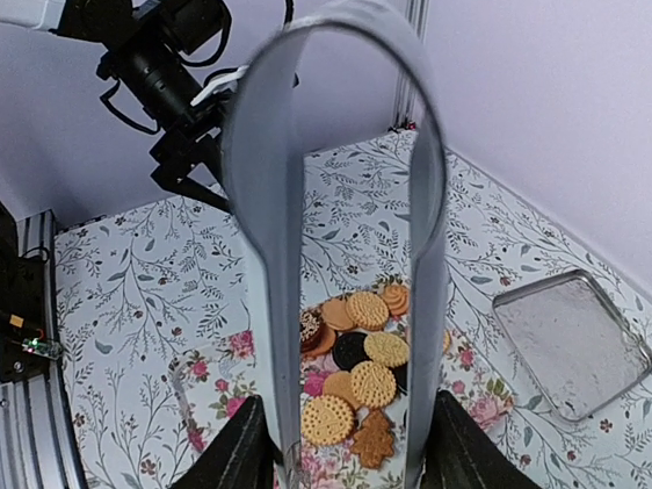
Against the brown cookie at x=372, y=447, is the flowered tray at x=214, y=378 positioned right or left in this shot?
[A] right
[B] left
B
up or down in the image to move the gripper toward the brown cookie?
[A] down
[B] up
A
